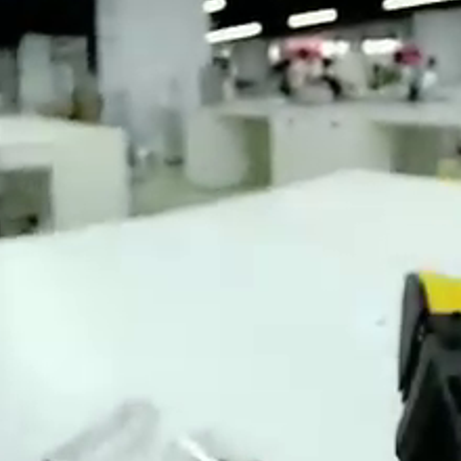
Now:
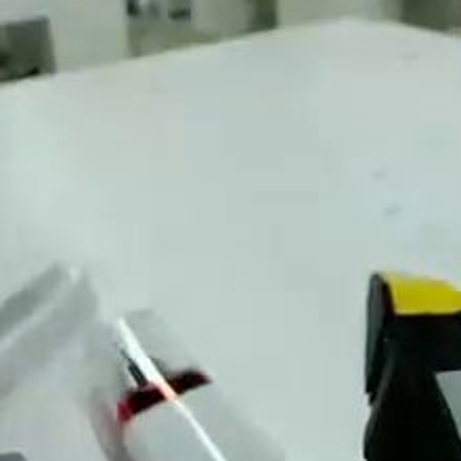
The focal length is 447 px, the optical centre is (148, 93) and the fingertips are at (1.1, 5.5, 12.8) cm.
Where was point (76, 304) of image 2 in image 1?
[148, 425]
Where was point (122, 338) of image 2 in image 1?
[189, 447]
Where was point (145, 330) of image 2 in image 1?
[210, 439]
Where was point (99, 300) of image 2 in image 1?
[166, 421]
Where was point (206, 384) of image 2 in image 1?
out of view
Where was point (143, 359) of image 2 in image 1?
out of view
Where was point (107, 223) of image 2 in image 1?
[158, 364]
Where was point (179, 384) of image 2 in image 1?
out of view
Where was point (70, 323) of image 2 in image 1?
[144, 439]
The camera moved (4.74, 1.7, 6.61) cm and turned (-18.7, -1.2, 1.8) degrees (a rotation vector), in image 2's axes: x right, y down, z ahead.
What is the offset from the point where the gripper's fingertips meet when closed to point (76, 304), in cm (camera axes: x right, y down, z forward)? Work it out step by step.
In image 1: (148, 425)
Lens distortion: too large to triangulate
Estimated depth: about 20.1 cm
Right of the camera: about -3.6 cm
Down from the camera: about 10.4 cm
From the fingertips = (right, down, depth) - fingertips = (-3.6, 10.4, 20.1) - (1.1, 5.5, 12.8) = (-4.7, 4.9, 7.3) cm
Between the fingers? no
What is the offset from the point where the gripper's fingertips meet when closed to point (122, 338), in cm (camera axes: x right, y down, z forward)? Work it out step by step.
In image 1: (189, 447)
Lens distortion: too large to triangulate
Estimated depth: about 16.8 cm
Right of the camera: about -1.1 cm
Down from the camera: about 10.3 cm
From the fingertips = (right, down, depth) - fingertips = (-1.1, 10.3, 16.8) - (1.1, 5.5, 12.8) = (-2.2, 4.8, 4.0) cm
Between the fingers? no
